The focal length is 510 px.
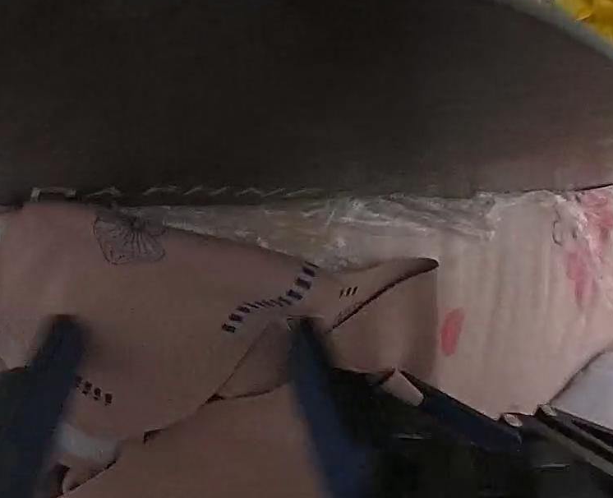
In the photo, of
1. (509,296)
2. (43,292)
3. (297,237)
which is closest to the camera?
(43,292)

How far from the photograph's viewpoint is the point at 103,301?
0.12 metres

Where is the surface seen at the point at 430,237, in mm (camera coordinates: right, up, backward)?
(47, 4, -187)

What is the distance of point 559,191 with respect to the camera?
0.24 metres

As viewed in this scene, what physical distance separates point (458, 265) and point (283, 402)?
0.09 metres

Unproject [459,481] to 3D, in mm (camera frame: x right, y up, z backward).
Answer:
(28, -40, -78)

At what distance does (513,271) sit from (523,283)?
0.01 metres

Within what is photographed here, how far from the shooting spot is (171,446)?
0.13 meters

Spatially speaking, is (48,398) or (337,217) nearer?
(48,398)

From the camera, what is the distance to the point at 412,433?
0.09 meters

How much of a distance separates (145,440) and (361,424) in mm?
68

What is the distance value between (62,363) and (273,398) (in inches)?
2.69

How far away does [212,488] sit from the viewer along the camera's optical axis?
0.468 ft

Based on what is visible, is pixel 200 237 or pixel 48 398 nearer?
pixel 48 398

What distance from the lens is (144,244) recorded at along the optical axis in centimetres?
12.1

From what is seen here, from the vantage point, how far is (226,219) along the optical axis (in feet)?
0.47

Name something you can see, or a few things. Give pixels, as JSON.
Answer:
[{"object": "dark box", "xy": [223, 50]}]

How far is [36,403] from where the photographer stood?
0.271 ft
